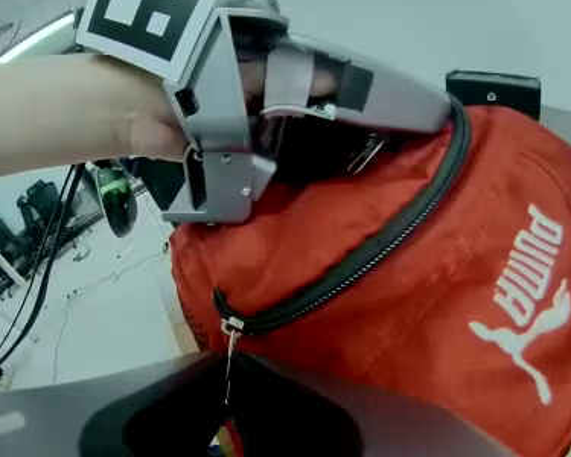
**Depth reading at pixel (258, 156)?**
5.4 in

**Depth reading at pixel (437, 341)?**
3.2 in

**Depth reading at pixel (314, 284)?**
4.3 in

